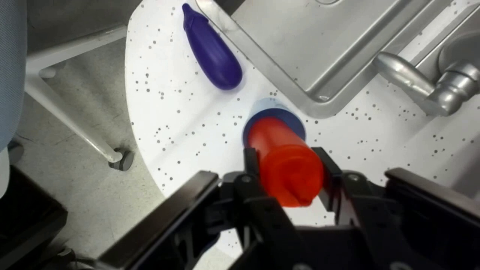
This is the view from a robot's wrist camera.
Suppose one were moved onto the camera's line of sight to the other, both keeping their distances. Which of the sauce bottle at (287, 161) or the eggplant would do the blocking?
=> the sauce bottle
Would it be a mistake to describe the eggplant as being to the right of the sauce bottle at (287, 161) in this photo?
=> yes
When the eggplant is spotted after the sauce bottle at (287, 161) during a straight side-to-side glance across the photo, toward which side, left or right, is the glance moving?
=> left
Does the sauce bottle at (287, 161) fail to be nearer the lens than the eggplant?
=> no
